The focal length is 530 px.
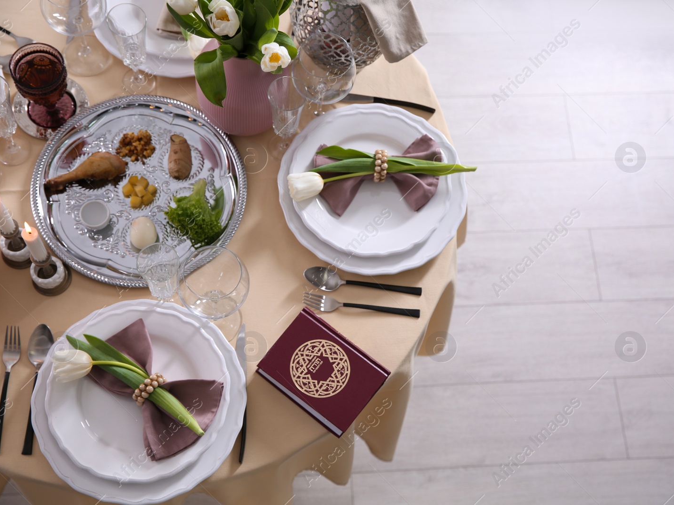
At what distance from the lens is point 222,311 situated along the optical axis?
114cm

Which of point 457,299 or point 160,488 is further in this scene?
point 457,299

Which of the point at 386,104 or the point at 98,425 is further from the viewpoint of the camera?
the point at 386,104

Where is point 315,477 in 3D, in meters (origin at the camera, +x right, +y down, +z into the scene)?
(-0.08, 0.83, 1.95)

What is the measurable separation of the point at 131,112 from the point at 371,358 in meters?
0.83

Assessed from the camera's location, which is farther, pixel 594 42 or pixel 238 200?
pixel 594 42

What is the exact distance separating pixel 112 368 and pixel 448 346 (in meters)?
1.45

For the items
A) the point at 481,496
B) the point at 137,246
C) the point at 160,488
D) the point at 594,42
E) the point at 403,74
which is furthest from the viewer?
the point at 594,42

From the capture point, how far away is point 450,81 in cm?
261

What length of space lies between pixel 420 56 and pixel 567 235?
1.13 m

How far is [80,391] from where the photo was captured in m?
1.06

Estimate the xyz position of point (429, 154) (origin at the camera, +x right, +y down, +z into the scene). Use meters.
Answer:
(0.22, -0.24, 1.27)

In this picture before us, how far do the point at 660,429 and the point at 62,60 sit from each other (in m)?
2.42

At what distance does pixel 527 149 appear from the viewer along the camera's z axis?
8.17 ft

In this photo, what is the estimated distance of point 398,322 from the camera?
1.18 m

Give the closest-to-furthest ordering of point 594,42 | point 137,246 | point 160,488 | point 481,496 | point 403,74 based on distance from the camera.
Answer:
point 160,488, point 137,246, point 403,74, point 481,496, point 594,42

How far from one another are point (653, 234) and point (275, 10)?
6.85ft

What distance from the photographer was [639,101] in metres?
2.62

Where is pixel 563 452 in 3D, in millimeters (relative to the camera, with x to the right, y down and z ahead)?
(888, 786, 2066)

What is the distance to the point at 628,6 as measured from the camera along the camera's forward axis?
281 cm

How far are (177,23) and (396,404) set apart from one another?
111 centimetres

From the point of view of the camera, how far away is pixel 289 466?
45.8 inches

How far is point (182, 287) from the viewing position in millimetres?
1094
